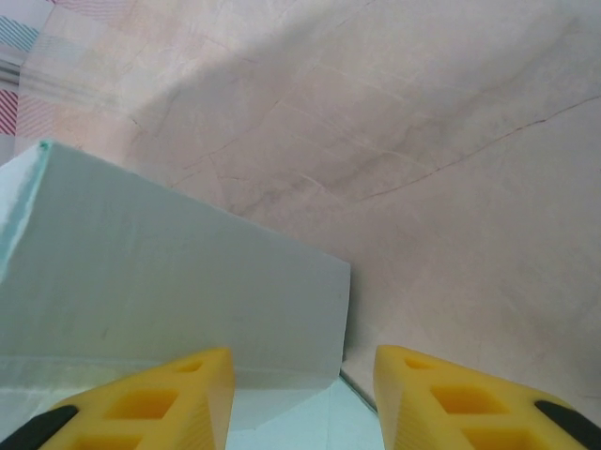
The front-to-back separation from the surface at (316,400) back to the surface at (127,112) is 156mm.
Along the camera's viewing axis, the surface at (99,233) is 75mm out.
In this image, the depth of the surface at (237,406) is roughly 116mm.
The range from the camera to the surface at (393,132) is 132mm.
From the surface at (240,387) to the surface at (127,112) it is 276mm.
The range from the camera to the surface at (240,387) is 101mm.
Seen from the camera, the surface at (244,169) lies at a depth of 190mm.
